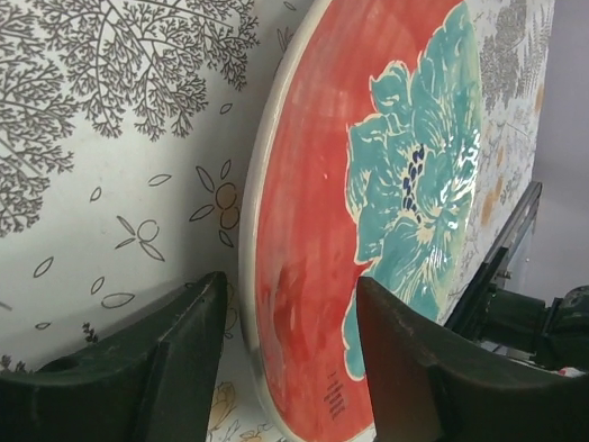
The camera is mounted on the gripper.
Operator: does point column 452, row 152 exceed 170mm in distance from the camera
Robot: Yep.
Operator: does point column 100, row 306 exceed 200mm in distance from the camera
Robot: Nope.
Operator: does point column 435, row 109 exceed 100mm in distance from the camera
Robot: Yep.
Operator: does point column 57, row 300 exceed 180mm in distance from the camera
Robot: Nope.
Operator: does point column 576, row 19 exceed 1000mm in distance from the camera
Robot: Nope.
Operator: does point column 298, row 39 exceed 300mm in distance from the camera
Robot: Nope.
